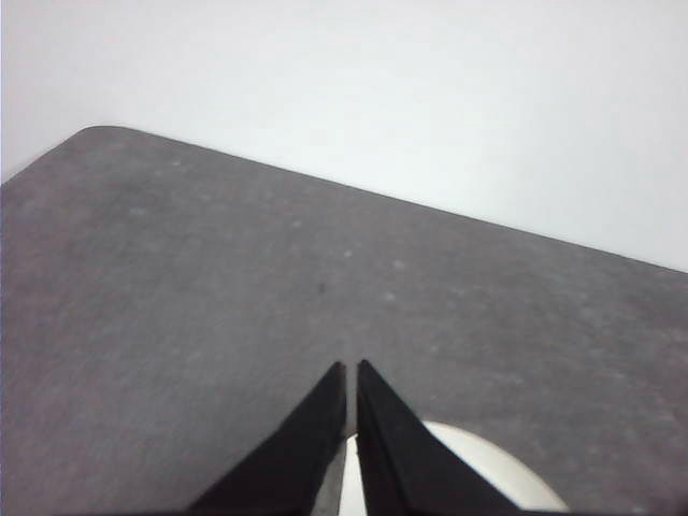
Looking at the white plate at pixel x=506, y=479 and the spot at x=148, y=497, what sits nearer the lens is the spot at x=148, y=497.
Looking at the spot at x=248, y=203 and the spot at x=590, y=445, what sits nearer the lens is the spot at x=590, y=445.
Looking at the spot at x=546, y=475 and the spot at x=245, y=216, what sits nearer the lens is the spot at x=546, y=475.
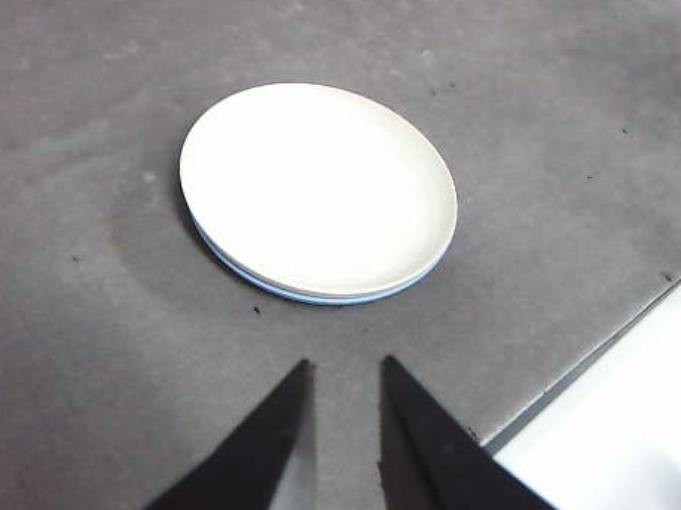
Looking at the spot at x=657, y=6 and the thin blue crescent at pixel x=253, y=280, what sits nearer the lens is the thin blue crescent at pixel x=253, y=280.
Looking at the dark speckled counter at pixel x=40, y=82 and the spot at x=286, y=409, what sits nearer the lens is the spot at x=286, y=409.
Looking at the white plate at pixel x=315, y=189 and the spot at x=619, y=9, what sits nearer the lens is the white plate at pixel x=315, y=189.
